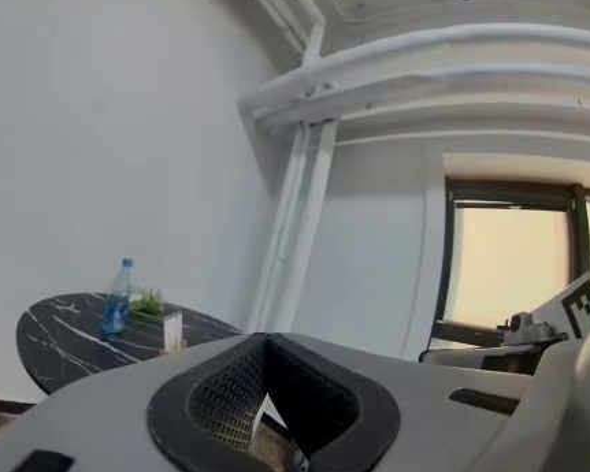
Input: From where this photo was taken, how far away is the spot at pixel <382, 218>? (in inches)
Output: 42.9 inches
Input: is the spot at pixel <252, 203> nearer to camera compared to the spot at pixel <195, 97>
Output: no
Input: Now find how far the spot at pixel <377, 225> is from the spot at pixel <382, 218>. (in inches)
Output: 1.8 inches
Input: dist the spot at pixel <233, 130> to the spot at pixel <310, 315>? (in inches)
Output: 47.8 inches
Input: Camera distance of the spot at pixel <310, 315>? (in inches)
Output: 44.5 inches
